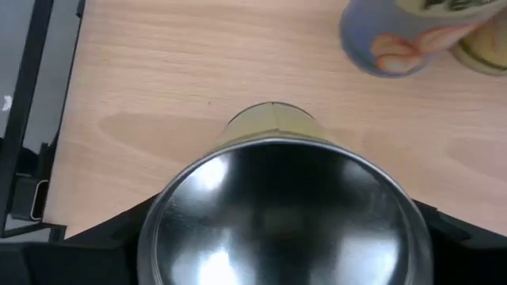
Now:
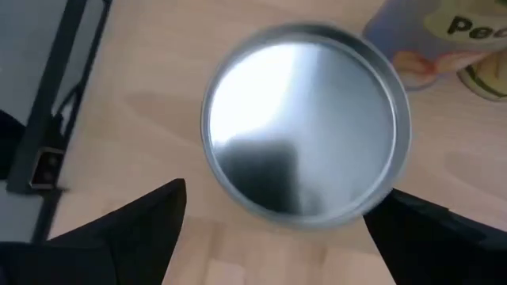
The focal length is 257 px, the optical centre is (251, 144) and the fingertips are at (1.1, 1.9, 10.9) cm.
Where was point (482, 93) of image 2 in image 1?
[482, 69]
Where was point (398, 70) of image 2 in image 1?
[380, 58]
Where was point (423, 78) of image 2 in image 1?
[409, 61]
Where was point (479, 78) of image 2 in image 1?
[475, 54]
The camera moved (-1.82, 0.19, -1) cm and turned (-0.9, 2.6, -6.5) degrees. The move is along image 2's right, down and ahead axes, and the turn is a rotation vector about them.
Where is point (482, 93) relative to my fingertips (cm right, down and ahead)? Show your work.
In image 1: (482, 69)
Lens distortion: small
With the camera's turn undone = (482, 69) rotated by (0.9, -2.6, 6.5) degrees = (469, 93)
Shift in x = 469 - 482 = -13 px
Pixels from centre = 469 - 251 = 218 px
Depth = (focal length * move right - pixels from centre * move ahead) / shift = (257 * (-1.82) - 218 * (-1)) / (-13) = (-467.74 - (-218)) / (-13) = -249.74 / (-13) = 19.2 cm
Right of the camera: about 17.4 cm
Down from the camera: about -3.9 cm
From the fingertips = (right, down, depth) - fingertips = (17.4, -3.9, 19.2) - (1.1, 1.9, 10.9) = (16.3, -5.8, 8.3) cm
Between the fingers? no
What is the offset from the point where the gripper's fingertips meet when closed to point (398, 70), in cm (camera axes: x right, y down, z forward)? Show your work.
In image 1: (380, 58)
Lens distortion: small
With the camera's turn undone = (380, 58) rotated by (0.9, -2.6, 6.5) degrees = (375, 70)
Shift in x = 375 - 398 = -23 px
Pixels from centre = 375 - 251 = 124 px
Depth = (focal length * move right - pixels from centre * move ahead) / shift = (257 * (-1.82) - 124 * (-1)) / (-23) = (-467.74 - (-124)) / (-23) = -343.74 / (-23) = 14.9 cm
Right of the camera = (x - centre x) * depth / focal length = (398 - 251) * 14.9 / 257 = 8.5 cm
Down from the camera = (y - centre y) * depth / focal length = (70 - 144) * 14.9 / 257 = -4.3 cm
From the fingertips = (right, down, depth) - fingertips = (8.5, -4.3, 14.9) - (1.1, 1.9, 10.9) = (7.4, -6.2, 4.0) cm
Between the fingers? no
